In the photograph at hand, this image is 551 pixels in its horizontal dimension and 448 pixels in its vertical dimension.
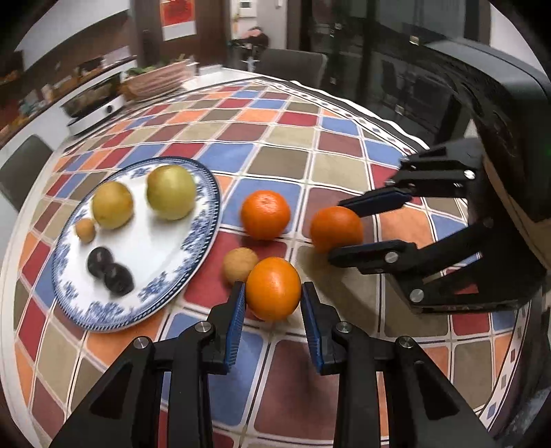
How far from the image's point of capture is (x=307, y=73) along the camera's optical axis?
0.560 m

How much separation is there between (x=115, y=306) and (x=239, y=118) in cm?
35.0

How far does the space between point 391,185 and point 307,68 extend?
68.3 cm

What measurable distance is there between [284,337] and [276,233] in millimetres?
77

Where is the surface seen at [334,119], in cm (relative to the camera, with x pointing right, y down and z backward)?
(11.6, -21.9, -34.9)

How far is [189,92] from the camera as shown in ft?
1.696

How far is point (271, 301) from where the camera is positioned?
0.109 metres

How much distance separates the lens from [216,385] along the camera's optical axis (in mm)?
108

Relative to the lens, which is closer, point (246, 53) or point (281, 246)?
point (281, 246)

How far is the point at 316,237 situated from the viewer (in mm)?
144

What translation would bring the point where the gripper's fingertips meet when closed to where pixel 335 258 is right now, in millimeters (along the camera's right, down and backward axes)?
(42, -19, -6)

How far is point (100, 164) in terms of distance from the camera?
278 mm

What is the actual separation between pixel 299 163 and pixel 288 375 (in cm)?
22.3

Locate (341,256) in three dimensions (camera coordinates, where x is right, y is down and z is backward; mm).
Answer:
(44, 14, -133)

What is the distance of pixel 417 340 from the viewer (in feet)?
0.393

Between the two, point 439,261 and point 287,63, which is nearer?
point 439,261

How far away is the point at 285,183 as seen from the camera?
223 mm

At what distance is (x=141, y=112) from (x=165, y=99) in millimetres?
109

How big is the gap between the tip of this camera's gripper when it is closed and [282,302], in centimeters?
2.2

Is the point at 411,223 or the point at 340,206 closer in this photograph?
the point at 340,206

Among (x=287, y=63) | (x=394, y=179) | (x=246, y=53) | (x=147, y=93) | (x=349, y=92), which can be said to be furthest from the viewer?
(x=246, y=53)

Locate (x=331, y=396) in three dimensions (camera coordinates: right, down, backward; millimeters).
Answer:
(37, 104, -103)

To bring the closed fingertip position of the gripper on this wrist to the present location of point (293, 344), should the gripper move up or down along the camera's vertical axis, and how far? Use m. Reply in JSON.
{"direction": "down", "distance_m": 0.038}

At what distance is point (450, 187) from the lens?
9.8cm

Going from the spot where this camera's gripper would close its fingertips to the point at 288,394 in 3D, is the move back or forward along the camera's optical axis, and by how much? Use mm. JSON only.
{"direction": "back", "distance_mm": 25}

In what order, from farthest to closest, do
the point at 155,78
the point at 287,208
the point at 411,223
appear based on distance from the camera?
the point at 155,78 → the point at 411,223 → the point at 287,208

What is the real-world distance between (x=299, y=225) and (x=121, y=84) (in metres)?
0.832
